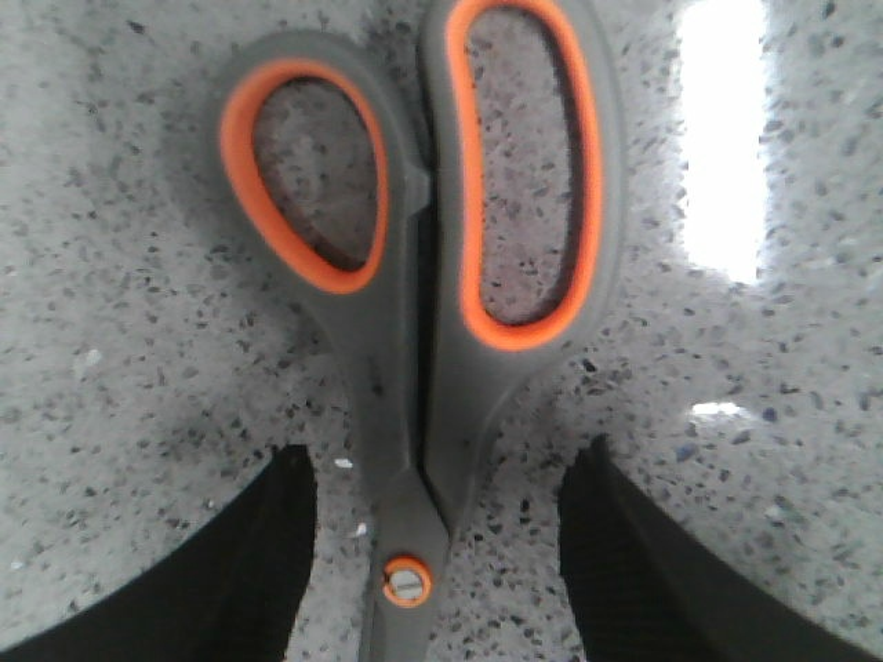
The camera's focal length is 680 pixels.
The scissors at x=424, y=421: nearer than 4 cm to the end effector's fingertips? Reply YES or NO.
Answer:
YES
